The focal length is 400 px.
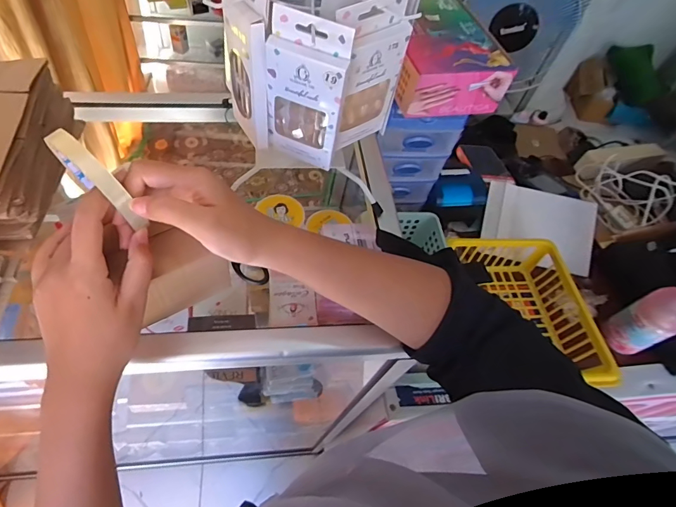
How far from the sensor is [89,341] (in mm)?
262

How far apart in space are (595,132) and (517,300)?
1967 mm

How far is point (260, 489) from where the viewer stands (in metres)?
1.19

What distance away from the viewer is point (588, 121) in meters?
2.29

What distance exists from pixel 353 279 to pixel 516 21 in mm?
1228

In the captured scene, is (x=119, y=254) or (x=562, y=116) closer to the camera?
(x=119, y=254)

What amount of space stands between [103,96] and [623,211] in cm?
93.6

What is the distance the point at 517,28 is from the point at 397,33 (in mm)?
1115

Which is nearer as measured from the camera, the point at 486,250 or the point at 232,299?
the point at 232,299

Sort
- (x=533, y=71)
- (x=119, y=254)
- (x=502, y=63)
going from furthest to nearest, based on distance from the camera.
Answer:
(x=533, y=71) → (x=502, y=63) → (x=119, y=254)

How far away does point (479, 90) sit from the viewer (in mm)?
560

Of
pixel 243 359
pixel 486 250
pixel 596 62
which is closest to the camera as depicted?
pixel 243 359

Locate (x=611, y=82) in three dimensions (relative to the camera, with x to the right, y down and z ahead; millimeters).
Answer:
(1362, -863, 2171)

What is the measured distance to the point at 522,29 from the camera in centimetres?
121.7

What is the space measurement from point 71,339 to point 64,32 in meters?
1.18

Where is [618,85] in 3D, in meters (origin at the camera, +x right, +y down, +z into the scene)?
(1.392, -0.844, 2.168)

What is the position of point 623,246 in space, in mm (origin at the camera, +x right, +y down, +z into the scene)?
(506, -13, 775)

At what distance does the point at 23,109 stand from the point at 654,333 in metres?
0.88

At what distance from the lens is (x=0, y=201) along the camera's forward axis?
13.25 inches

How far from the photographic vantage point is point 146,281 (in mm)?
289

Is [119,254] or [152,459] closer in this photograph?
[119,254]

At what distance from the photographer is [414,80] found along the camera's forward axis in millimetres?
529

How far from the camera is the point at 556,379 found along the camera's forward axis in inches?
12.68
